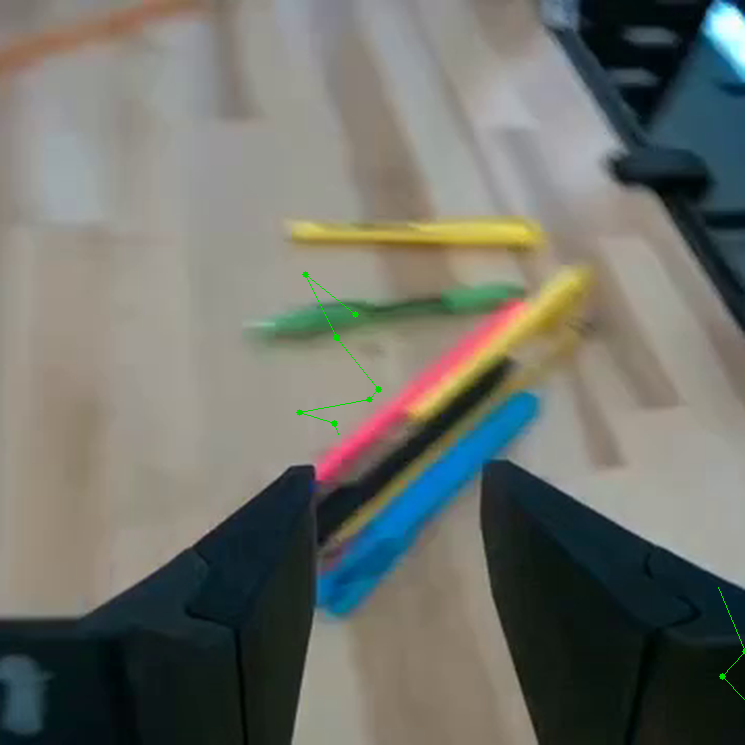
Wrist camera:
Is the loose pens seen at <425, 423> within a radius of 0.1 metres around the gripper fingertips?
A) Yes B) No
B
